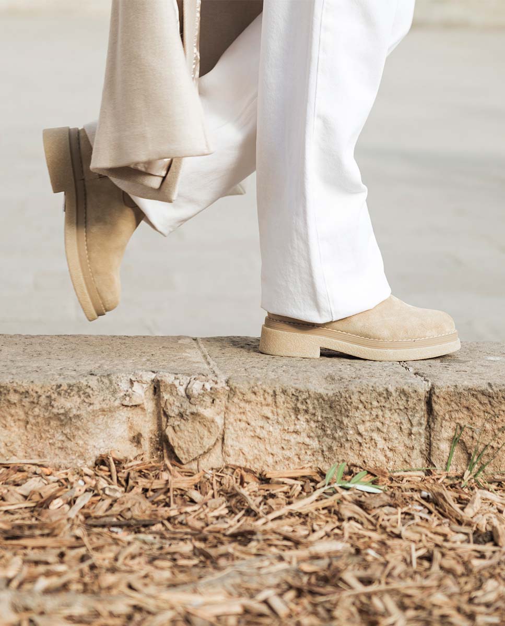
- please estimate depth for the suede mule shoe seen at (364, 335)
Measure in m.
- About 1.71 metres
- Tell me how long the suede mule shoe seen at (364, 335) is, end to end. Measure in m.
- About 0.27 metres
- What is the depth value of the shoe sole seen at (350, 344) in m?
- About 1.72 metres
